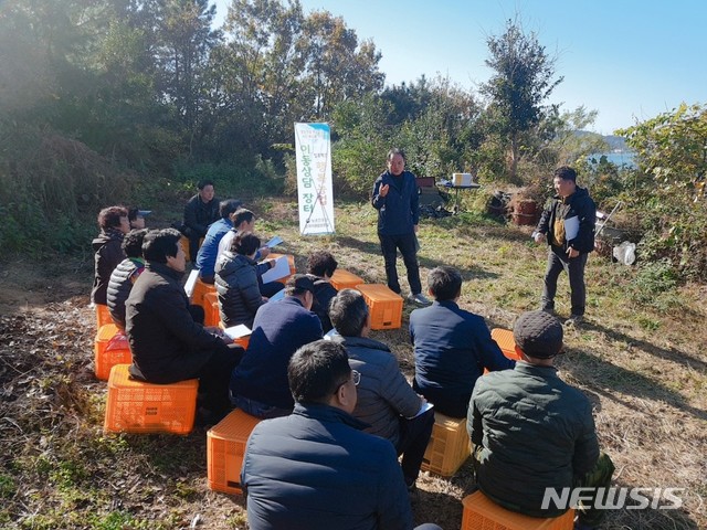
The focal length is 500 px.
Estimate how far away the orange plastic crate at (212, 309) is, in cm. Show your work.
Edge pixels: (210, 292), (213, 326)
Actual size ≈ 34.2 cm
Apparent size = sqrt((213 - 210)^2 + (326 - 292)^2) = 34 px
Distance from the camera = focal length * actual size / apparent size = 500 * 34.2 / 34 = 502.9 cm
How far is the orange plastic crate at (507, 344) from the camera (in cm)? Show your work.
Edge pixels: (500, 328), (510, 359)
Actual size ≈ 26.8 cm
Apparent size = sqrt((510 - 500)^2 + (359 - 328)^2) = 33 px
Distance from the camera = focal length * actual size / apparent size = 500 * 26.8 / 33 = 406.1 cm
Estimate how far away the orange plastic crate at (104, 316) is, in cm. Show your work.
Edge pixels: (98, 304), (98, 329)
Actual size ≈ 22.7 cm
Apparent size = 329 - 304 = 25 px
Distance from the camera = focal length * actual size / apparent size = 500 * 22.7 / 25 = 454.0 cm
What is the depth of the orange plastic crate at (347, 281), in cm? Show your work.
Edge pixels: (329, 280), (364, 280)
Actual size ≈ 38.0 cm
Apparent size = 364 - 329 = 35 px
Distance from the camera = focal length * actual size / apparent size = 500 * 38.0 / 35 = 542.9 cm
